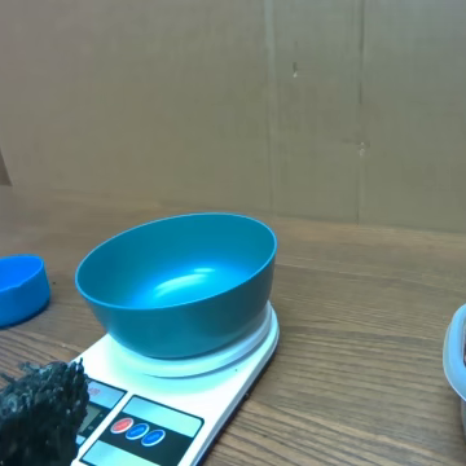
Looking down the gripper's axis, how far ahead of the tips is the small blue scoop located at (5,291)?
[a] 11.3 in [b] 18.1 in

[a]

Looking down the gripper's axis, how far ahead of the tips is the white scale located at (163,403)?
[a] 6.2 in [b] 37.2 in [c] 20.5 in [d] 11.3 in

[a]

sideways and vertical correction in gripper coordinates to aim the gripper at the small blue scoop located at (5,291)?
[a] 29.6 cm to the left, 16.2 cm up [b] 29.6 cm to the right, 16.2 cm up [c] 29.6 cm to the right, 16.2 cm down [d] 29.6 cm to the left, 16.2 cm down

[d]

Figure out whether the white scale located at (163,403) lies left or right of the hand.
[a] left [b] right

[a]

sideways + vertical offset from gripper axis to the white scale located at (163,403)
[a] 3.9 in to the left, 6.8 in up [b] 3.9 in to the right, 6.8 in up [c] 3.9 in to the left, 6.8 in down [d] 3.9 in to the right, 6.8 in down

[c]

